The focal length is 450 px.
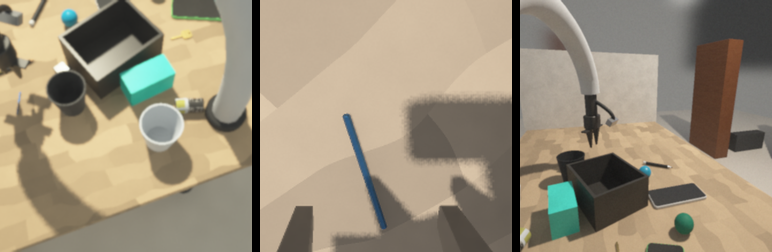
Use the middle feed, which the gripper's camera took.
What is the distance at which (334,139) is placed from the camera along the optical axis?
0.178 metres

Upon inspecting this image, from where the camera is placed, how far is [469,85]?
0.173m

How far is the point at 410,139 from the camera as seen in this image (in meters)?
0.181

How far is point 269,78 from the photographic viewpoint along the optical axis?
16.4 cm

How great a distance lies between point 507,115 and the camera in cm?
18.0

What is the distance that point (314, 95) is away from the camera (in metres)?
0.169

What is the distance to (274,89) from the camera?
166 millimetres
